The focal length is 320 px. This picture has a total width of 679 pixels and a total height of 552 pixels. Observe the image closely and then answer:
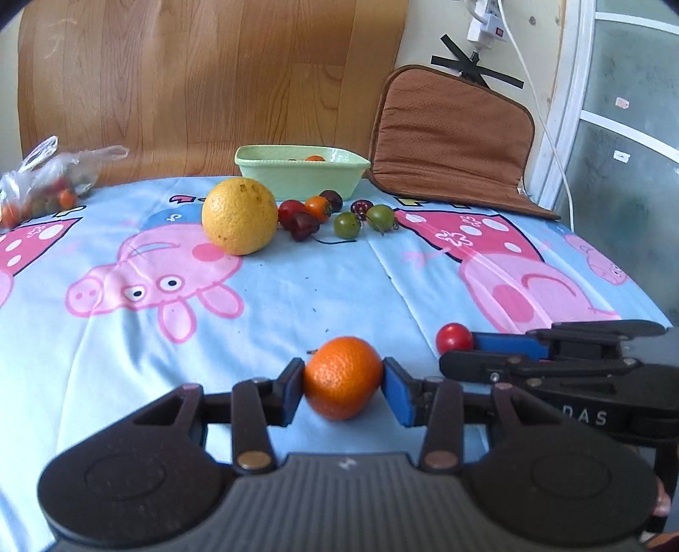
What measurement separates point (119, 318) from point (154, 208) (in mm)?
209

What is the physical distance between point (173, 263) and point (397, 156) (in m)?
0.445

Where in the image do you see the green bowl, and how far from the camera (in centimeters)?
[297,174], 34.7 centimeters

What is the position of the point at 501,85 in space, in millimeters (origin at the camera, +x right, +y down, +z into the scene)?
(321, -432, 498)

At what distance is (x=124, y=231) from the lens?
10.66 inches

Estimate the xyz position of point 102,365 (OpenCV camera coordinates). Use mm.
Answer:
(-147, 44, 144)

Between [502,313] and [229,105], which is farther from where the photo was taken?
[229,105]

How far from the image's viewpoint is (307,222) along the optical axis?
0.280m

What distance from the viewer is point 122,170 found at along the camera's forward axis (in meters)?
0.415

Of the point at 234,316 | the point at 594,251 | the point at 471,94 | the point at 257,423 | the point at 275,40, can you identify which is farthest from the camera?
the point at 471,94

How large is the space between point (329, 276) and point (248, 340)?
0.089 meters

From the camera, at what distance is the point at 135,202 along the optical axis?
33.9 centimetres

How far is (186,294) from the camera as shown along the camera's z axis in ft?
0.675

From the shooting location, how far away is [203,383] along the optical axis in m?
0.152

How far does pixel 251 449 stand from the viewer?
6.2 cm

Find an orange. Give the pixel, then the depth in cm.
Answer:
(343, 377), 12.9 cm

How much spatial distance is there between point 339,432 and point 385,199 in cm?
34.5

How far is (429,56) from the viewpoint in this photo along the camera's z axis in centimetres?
44.8

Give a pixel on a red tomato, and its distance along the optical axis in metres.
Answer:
(454, 338), 0.179 metres

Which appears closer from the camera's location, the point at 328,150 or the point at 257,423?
the point at 257,423
